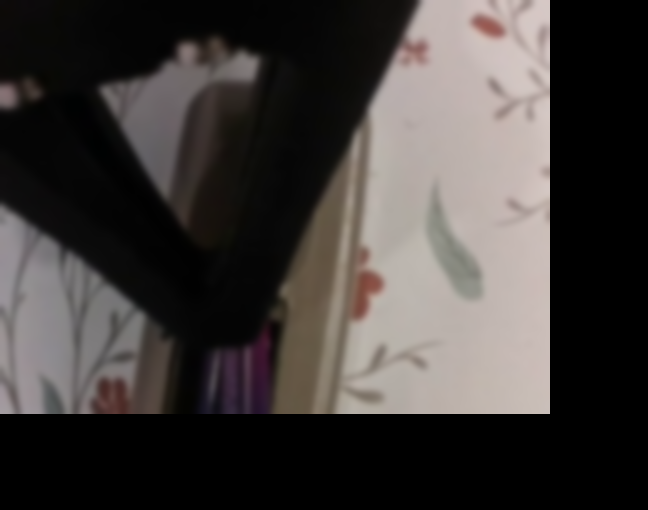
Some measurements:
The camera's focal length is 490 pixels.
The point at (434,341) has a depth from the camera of 111 millimeters.
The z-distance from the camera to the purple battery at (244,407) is 90 millimeters.
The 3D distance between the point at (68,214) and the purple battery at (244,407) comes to 52 millimeters.
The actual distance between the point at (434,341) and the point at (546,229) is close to 41 millimeters.
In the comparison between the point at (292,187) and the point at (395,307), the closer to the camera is the point at (292,187).
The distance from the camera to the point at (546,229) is 112 millimeters.
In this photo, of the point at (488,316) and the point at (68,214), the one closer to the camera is the point at (68,214).
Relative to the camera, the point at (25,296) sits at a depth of 141 millimeters.
